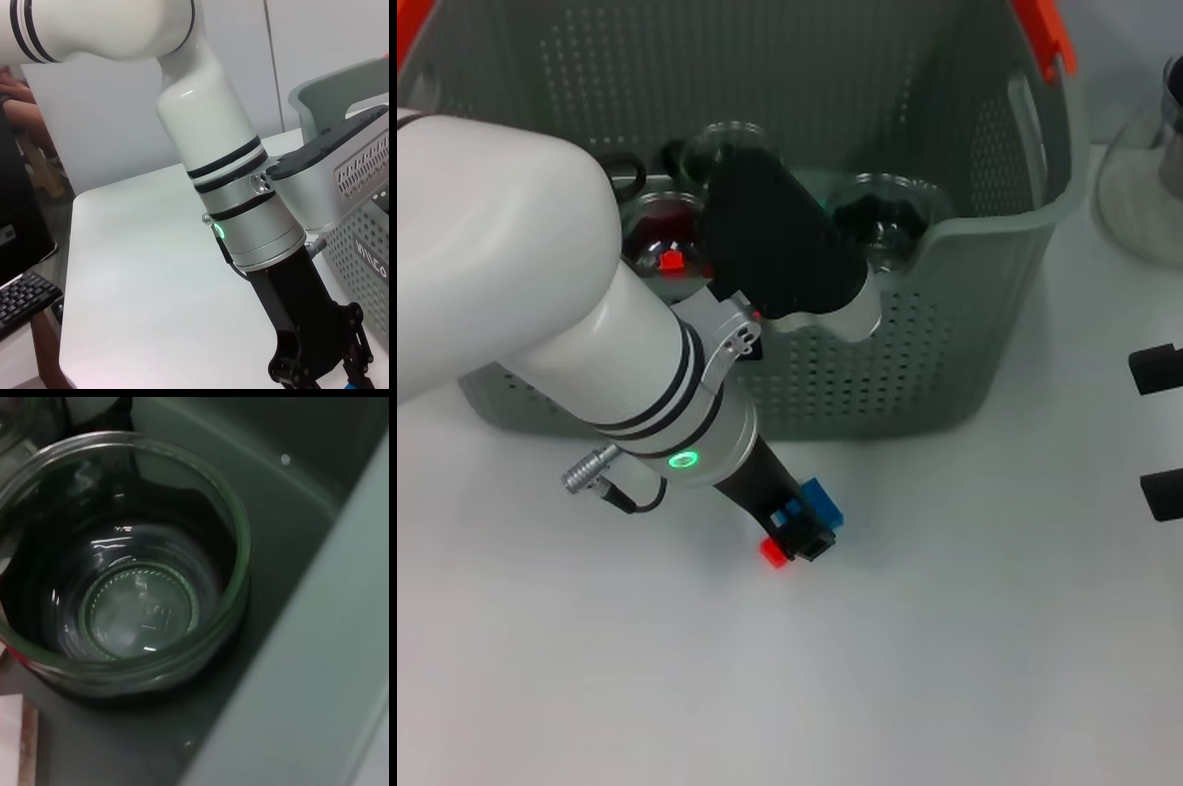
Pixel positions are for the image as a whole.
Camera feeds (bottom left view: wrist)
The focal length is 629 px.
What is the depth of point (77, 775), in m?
0.193
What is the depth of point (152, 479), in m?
0.196
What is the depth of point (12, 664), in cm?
20.6
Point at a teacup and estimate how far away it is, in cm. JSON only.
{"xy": [111, 565], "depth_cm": 21.3}
